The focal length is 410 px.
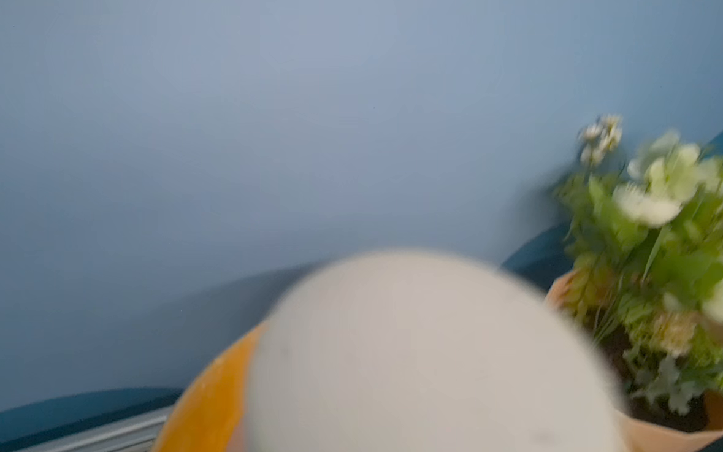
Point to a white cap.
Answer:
[432, 425]

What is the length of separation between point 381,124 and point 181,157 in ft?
0.498

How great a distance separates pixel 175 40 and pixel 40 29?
65 millimetres

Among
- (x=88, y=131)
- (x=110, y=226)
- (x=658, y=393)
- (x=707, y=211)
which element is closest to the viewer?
(x=88, y=131)

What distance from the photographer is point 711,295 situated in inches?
12.76

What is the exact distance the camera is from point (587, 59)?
379 millimetres

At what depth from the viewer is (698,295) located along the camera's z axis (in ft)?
1.071

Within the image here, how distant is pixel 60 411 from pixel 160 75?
346 mm

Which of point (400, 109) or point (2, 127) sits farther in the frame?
point (400, 109)

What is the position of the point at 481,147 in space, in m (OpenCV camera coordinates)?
(0.112, -0.064, 0.393)

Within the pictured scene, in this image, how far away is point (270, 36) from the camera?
27.9cm

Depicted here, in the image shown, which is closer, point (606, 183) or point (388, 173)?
point (388, 173)

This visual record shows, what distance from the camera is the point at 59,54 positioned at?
0.246 m

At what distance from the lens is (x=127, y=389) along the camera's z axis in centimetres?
42.1

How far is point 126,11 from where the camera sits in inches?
9.70

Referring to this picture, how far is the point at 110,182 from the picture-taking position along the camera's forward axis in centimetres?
29.4

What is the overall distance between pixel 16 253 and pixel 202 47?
193 mm

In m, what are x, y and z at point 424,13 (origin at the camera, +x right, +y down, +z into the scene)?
(0.044, -0.134, 0.306)
